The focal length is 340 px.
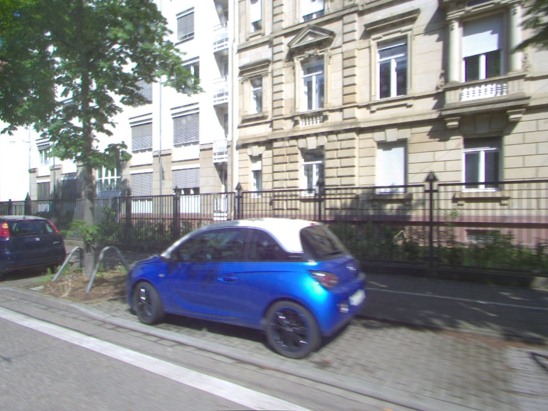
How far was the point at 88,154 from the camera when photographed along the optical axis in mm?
6721

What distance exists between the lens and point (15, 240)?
7.56 metres

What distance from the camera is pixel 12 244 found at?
753cm

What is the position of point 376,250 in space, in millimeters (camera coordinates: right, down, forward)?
(2797, 1178, 9393)

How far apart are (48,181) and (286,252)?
29.0m

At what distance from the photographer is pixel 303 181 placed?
15470mm

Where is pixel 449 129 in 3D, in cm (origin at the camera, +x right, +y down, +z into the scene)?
(631, -261, 1259)

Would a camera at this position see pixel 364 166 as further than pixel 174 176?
No

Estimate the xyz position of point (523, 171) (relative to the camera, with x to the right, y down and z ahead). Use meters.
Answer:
(8.14, -1.07, 11.55)

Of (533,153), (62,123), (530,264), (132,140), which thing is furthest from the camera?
(132,140)

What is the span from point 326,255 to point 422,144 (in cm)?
1069

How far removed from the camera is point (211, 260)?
13.8 ft

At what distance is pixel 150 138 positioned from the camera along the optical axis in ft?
67.3

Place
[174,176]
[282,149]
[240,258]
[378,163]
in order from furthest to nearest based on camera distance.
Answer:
1. [174,176]
2. [282,149]
3. [378,163]
4. [240,258]

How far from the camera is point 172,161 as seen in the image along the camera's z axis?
63.6 ft

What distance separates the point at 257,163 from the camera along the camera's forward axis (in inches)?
662

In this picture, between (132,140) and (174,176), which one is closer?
(174,176)

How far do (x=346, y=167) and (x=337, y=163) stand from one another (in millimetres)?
404

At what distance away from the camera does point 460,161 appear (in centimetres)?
1244

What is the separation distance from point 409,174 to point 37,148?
94.2 feet

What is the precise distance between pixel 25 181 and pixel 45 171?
32.1 ft

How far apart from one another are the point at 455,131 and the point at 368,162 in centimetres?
313

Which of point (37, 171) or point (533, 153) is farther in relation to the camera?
point (37, 171)
